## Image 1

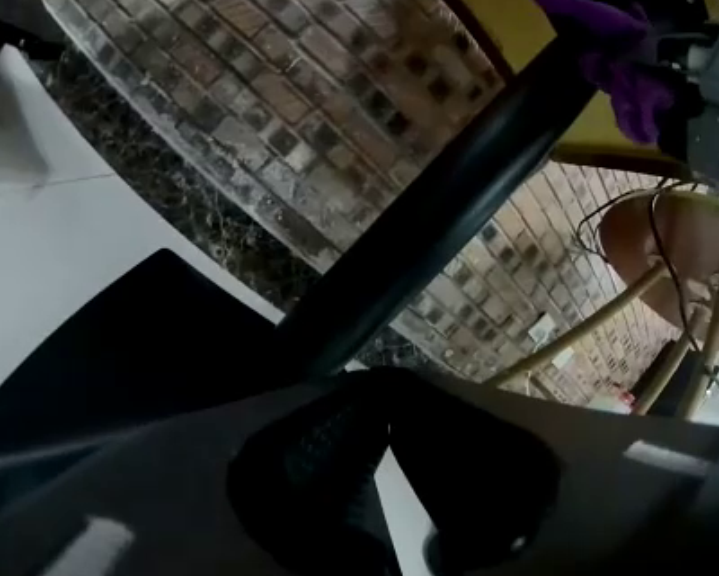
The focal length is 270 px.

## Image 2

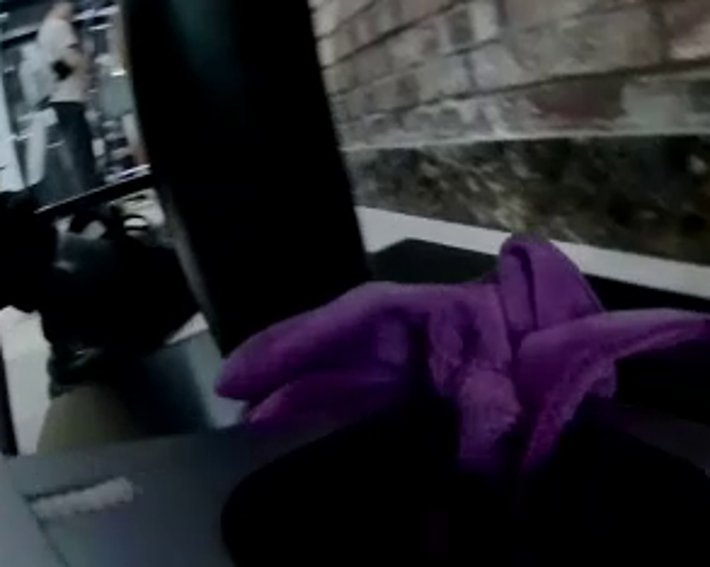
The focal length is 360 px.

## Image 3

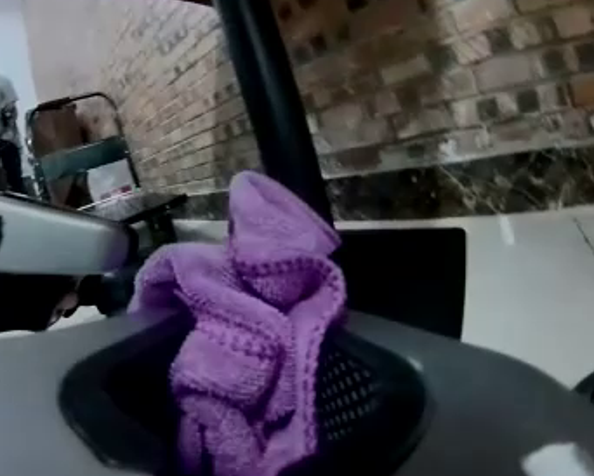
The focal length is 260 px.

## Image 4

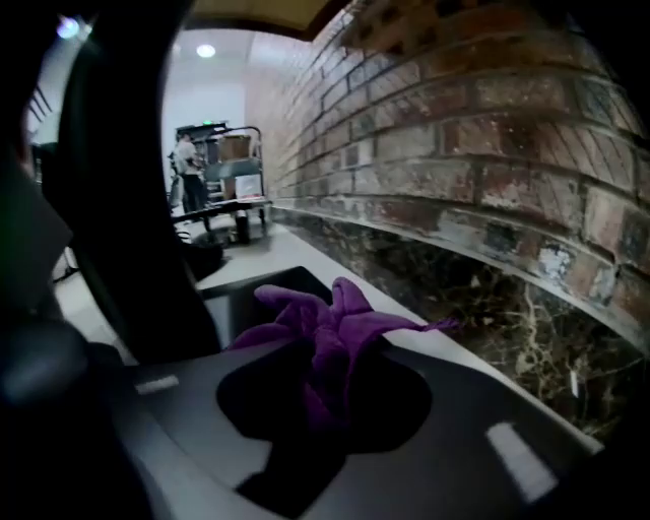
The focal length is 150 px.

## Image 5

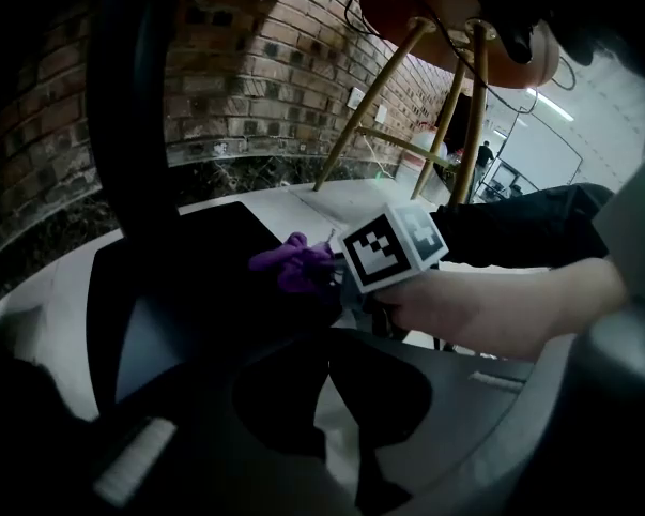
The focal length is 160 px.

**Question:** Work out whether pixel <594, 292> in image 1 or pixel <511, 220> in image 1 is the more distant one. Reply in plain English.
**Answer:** pixel <594, 292> in image 1

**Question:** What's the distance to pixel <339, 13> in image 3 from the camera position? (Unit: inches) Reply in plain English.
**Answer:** Somewhere near 17.9 in.

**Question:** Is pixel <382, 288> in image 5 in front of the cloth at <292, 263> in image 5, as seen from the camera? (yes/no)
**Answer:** Yes

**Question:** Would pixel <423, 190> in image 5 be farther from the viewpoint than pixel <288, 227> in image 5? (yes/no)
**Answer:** Yes

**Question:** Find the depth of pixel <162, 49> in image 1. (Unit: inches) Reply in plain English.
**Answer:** The depth is 13.3 in.

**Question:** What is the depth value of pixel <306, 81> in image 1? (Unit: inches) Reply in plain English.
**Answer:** Estimated at 16.3 in.

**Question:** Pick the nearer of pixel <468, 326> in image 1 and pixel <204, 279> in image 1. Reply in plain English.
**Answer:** I'd say pixel <204, 279> in image 1.

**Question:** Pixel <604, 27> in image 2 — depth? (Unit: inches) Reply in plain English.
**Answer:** About 8.7 in.

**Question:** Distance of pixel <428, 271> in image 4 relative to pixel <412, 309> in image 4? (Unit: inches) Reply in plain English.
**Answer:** Around 2.9 in.

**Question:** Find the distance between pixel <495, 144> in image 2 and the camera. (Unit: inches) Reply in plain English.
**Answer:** The depth is 15.4 in.

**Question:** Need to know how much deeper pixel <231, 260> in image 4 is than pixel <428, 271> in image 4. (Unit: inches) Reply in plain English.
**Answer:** The gap is 10.9 in.

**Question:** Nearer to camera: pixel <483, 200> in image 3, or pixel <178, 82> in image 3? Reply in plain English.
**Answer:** Pixel <483, 200> in image 3, by the look of it.

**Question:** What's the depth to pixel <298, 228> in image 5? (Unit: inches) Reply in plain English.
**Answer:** It's roughly 16.9 in from the lens.

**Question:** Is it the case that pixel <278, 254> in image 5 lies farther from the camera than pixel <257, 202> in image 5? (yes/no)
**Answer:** No

